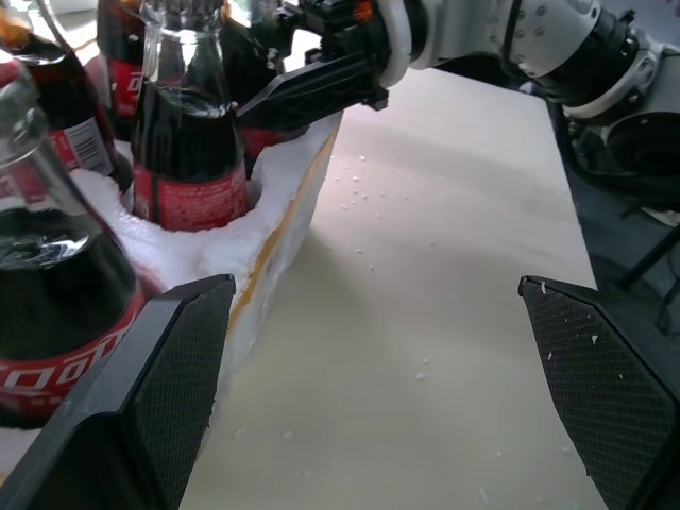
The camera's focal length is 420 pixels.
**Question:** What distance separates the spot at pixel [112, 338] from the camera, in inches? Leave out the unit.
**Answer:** 4.8

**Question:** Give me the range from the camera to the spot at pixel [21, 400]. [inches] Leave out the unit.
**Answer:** 4.4

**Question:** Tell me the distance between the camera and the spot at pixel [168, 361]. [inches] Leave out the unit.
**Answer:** 2.6

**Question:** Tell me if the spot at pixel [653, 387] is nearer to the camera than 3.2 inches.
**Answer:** Yes.

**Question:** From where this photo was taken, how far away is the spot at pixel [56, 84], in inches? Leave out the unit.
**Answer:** 6.7

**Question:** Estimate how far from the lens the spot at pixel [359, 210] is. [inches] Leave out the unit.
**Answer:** 13.9

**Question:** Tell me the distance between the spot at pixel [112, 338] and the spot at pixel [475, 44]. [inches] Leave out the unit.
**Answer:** 10.1

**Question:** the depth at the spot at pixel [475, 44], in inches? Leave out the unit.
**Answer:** 10.2

